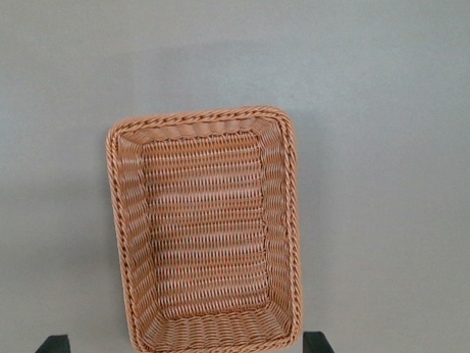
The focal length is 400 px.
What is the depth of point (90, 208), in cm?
58.8
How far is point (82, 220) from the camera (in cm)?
59.1
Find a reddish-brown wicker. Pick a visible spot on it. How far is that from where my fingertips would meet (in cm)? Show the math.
Where the fingertips would meet: at (187, 340), depth ≈ 16.4 cm
Reddish-brown wicker: at (203, 182), depth ≈ 57.6 cm
Ahead = object depth - fingertip depth = 57.6 - 16.4 = 41.2 cm
Right of the fingertips ≈ -0.4 cm
Down from the fingertips ≈ -8.1 cm
Straight-line distance = √(ahead² + right² + down²) = √(41.2² + (-0.4)² + (-8.1)²) = 42.0 cm
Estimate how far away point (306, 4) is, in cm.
54.1
